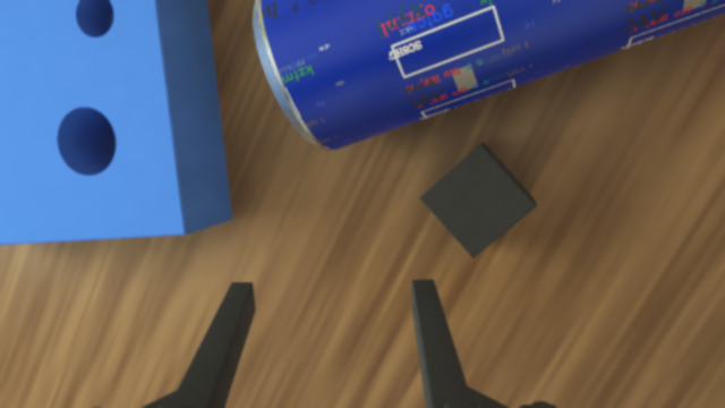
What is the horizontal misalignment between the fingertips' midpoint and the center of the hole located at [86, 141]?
About 3.8 in
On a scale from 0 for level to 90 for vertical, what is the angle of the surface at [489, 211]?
About 0°
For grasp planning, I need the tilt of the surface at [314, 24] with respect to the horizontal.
About 6°
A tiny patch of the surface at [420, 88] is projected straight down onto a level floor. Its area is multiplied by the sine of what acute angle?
About 41°
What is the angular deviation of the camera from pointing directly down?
About 15°
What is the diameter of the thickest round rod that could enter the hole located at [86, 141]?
About 0.9 in
